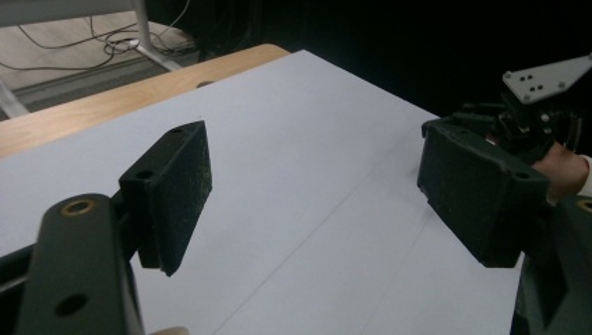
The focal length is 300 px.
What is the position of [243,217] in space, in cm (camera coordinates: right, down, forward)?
(-5.6, 5.3, 32.5)

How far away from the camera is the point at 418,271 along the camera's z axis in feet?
1.034

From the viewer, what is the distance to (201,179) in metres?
0.103

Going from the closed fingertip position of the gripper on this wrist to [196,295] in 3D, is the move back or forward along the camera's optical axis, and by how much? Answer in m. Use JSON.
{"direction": "forward", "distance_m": 0.150}

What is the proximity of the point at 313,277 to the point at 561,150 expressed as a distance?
0.318 meters

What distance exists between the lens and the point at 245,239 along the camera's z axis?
306mm

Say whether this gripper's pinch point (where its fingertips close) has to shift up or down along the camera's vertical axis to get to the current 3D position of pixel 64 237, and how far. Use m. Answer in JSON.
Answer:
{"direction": "down", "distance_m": 0.019}

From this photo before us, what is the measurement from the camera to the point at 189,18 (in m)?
1.904

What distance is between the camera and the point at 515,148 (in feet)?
1.124

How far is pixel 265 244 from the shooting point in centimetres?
30.6

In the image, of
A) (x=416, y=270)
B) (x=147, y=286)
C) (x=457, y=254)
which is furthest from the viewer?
(x=457, y=254)

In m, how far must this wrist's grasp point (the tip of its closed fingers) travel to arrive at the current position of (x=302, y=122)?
0.372

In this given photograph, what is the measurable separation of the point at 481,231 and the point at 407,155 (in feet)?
1.310

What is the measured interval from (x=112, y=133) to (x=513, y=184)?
1.396 ft

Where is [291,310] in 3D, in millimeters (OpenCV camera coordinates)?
(-4, 124, 263)

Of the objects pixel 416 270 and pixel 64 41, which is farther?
pixel 64 41

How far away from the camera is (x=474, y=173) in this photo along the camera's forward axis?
8.5 centimetres

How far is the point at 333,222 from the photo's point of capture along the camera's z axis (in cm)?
34.2

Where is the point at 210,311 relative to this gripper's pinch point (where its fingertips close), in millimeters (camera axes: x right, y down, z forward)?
(-76, 124, 142)

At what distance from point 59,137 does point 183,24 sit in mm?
1841

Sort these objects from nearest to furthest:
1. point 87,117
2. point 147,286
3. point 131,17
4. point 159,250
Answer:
1. point 159,250
2. point 147,286
3. point 87,117
4. point 131,17

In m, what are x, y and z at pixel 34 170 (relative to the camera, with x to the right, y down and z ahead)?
(-0.280, 0.003, 0.321)

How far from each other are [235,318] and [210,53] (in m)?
2.108

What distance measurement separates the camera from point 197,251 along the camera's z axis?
0.286 meters

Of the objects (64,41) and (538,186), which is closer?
(538,186)

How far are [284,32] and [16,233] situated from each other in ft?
5.181
